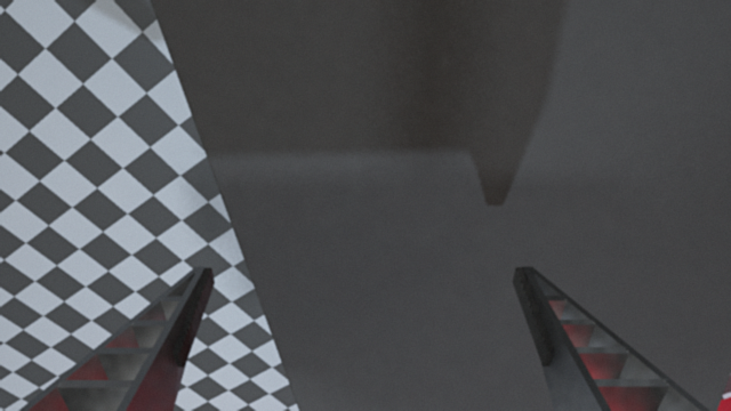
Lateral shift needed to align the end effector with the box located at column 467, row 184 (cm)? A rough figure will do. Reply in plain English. Seen from the wrist camera, the box is offset from the fingertips by 3 centimetres right.
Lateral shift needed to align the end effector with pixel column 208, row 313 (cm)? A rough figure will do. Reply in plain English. Seen from the wrist camera, pixel column 208, row 313 is offset from the fingertips by 7 centimetres left.
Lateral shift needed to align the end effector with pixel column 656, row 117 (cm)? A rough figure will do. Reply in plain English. Seen from the wrist camera, pixel column 656, row 117 is offset from the fingertips by 7 centimetres right.
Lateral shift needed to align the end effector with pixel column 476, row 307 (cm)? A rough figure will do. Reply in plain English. Seen from the wrist camera, pixel column 476, row 307 is offset from the fingertips by 4 centimetres right.
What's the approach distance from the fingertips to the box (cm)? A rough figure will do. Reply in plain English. The along-axis distance from the fingertips to the box works out to 2 centimetres.
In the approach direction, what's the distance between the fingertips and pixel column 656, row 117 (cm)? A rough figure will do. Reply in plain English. To be level with pixel column 656, row 117, the gripper must still advance 2 centimetres.
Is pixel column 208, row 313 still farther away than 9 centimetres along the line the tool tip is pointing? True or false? False.
